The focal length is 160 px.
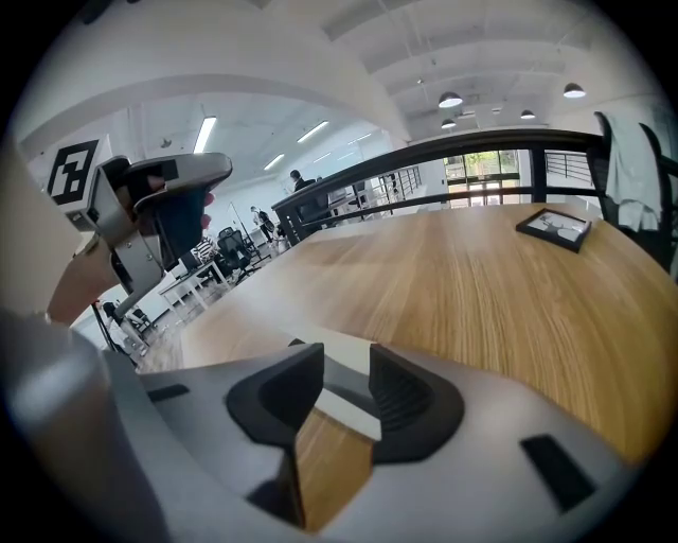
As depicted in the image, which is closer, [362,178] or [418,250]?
[418,250]

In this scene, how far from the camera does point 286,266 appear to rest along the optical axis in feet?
1.831

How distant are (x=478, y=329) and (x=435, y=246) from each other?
23.7cm

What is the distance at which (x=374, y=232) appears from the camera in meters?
0.572

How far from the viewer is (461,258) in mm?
271

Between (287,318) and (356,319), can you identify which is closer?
(356,319)

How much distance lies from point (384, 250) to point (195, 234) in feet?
1.270

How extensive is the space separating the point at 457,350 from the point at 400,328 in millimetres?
73

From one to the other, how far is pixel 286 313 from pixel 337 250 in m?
0.287

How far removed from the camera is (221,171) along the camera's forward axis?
124mm

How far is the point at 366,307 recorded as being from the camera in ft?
0.819

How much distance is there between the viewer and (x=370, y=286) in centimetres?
29.4

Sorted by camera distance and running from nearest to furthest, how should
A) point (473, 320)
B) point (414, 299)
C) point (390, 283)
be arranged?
point (473, 320) → point (414, 299) → point (390, 283)

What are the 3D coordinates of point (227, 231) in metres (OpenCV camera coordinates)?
(-2.163, -0.658, 2.558)

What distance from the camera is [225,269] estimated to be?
287.6 cm

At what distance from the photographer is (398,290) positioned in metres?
0.259

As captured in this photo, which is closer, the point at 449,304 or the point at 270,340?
the point at 449,304

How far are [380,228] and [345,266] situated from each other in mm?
280

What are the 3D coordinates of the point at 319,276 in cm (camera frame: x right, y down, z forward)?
(-6.1, 2.4, 40.4)

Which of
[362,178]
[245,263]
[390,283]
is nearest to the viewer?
[390,283]

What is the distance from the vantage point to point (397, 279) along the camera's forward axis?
11.28 inches

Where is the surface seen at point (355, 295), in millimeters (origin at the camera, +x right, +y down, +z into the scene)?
(22, 51, 285)

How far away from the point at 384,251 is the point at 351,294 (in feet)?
0.561
